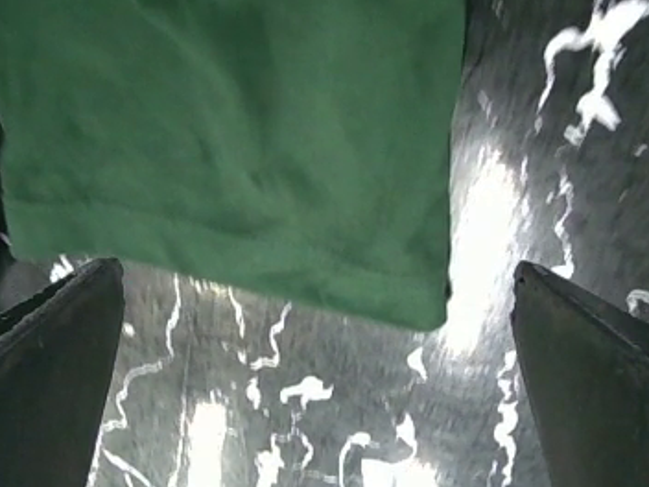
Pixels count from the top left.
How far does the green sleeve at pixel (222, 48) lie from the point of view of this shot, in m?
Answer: 0.248 m from the camera.
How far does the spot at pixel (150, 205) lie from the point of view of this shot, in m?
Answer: 0.283 m from the camera.
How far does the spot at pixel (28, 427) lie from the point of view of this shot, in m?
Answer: 0.105 m from the camera.
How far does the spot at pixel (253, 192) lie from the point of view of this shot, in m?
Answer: 0.269 m from the camera.
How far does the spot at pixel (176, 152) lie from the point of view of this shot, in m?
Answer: 0.270 m from the camera.
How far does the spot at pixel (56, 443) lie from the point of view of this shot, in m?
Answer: 0.116 m from the camera.
